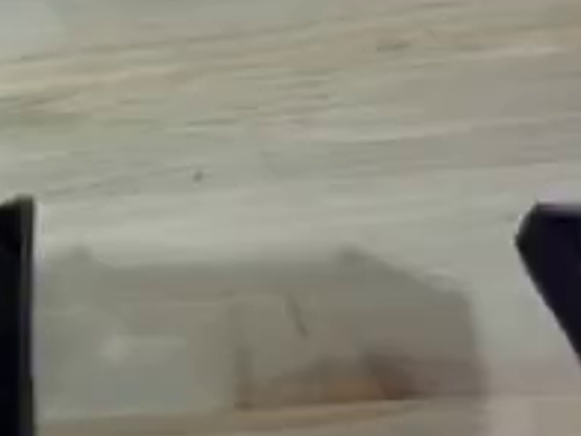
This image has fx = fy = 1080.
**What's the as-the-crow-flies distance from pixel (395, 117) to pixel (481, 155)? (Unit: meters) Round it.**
Approximately 0.04 m.

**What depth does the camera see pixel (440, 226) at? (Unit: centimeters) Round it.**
Approximately 47 cm.

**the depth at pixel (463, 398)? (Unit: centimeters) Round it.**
Approximately 46 cm.

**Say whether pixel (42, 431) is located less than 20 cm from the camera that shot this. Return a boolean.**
False

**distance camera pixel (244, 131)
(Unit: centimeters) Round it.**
Approximately 47 cm.

